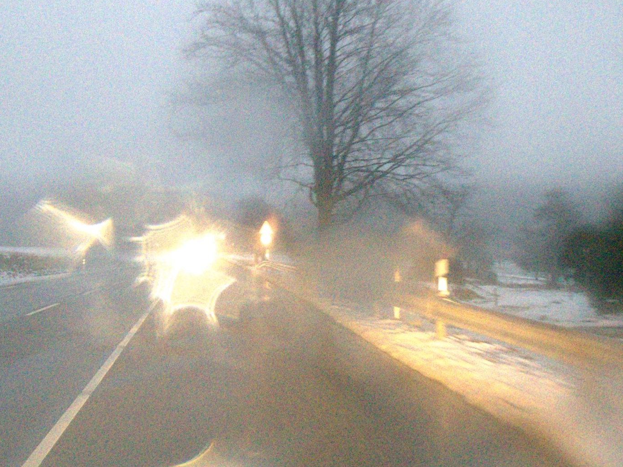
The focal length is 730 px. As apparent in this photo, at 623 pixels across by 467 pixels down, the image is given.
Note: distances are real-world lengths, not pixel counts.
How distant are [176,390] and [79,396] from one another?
995mm

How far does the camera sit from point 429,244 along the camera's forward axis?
10.5 m

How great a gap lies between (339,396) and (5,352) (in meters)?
5.58

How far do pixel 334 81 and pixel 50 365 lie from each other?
21.4 m

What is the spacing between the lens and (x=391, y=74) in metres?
22.9

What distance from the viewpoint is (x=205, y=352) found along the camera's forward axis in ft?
33.8

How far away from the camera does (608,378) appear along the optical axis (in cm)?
629

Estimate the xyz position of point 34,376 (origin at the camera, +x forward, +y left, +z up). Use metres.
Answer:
(8.47, 3.25, -1.60)

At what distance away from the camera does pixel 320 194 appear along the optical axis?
2813cm

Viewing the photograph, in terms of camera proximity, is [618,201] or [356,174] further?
[356,174]

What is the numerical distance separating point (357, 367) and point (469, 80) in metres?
20.8

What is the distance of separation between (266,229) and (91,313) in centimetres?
2990

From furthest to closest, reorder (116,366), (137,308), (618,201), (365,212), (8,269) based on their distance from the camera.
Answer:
(8,269)
(365,212)
(618,201)
(137,308)
(116,366)

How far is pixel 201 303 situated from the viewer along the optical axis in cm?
1876

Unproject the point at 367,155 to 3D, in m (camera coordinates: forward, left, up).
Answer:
(29.05, -2.19, 2.94)

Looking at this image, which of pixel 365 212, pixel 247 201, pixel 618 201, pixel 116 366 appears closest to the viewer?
pixel 116 366

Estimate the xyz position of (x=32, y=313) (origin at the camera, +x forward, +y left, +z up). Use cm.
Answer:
(1579, 609, -168)

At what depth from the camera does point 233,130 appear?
27558mm

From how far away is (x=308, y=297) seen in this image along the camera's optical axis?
1960 centimetres

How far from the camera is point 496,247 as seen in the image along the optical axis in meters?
10.2

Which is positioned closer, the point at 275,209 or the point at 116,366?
the point at 116,366

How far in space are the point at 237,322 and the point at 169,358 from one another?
4559mm

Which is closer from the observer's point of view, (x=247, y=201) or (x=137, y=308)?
(x=137, y=308)
